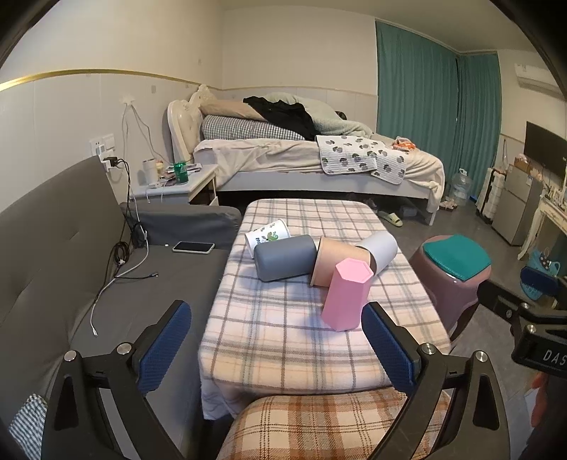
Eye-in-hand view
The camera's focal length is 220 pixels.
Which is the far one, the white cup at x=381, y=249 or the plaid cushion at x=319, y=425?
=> The white cup
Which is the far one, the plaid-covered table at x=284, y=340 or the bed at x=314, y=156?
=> The bed
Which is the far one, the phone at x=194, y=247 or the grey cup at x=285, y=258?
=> The phone
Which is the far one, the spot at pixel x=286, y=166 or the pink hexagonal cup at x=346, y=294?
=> The spot at pixel x=286, y=166
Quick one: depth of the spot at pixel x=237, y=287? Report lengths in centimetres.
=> Around 37.7 cm
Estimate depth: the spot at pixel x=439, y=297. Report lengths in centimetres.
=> Around 46.5 cm
